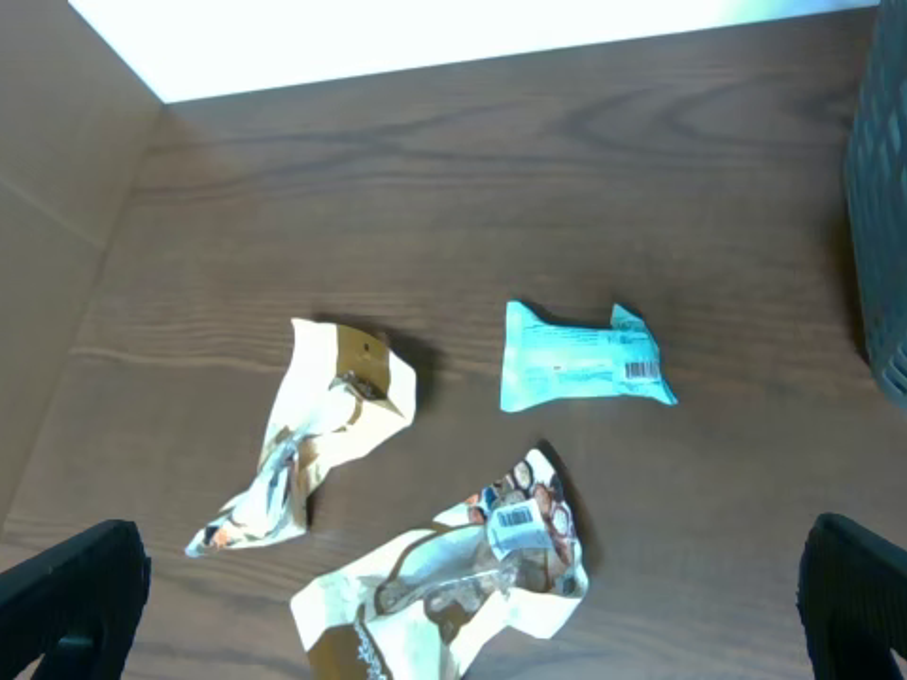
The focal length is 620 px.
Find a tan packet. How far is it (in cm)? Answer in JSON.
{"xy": [344, 397], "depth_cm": 47.6}
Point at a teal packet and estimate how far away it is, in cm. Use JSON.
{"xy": [567, 361], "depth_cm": 44.2}
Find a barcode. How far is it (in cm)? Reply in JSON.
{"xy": [643, 369], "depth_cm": 42.7}
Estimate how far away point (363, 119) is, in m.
0.659
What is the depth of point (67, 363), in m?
0.661
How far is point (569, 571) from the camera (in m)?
0.397
